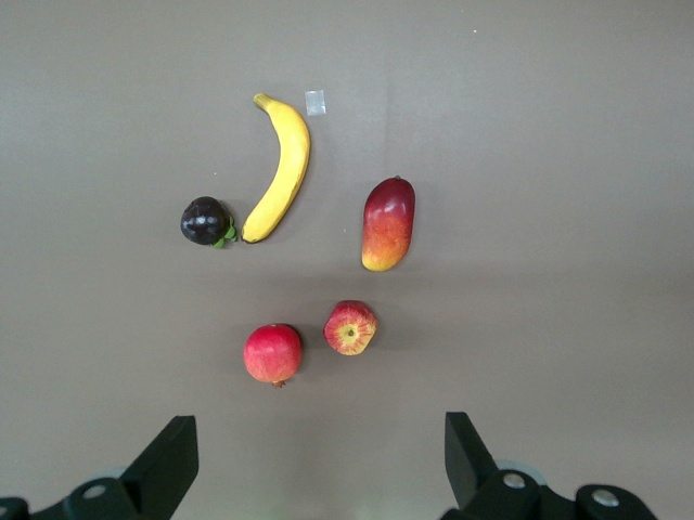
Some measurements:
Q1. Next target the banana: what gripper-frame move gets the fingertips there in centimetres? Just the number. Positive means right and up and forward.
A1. [-9.8, 9.1, 38.3]

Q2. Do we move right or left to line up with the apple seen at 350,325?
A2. right

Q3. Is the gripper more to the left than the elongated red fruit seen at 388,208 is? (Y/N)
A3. Y.

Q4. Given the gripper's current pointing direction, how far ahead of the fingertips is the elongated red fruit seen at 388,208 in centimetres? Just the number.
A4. 35.7

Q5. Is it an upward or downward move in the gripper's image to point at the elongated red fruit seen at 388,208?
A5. up

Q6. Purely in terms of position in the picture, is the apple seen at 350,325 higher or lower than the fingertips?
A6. Higher.

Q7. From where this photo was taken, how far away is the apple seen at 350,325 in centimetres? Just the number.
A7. 54.0

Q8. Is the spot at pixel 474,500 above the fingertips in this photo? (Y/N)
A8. N.

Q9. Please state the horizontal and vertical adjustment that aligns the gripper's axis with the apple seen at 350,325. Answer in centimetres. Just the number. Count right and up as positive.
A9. [1.0, -4.9]

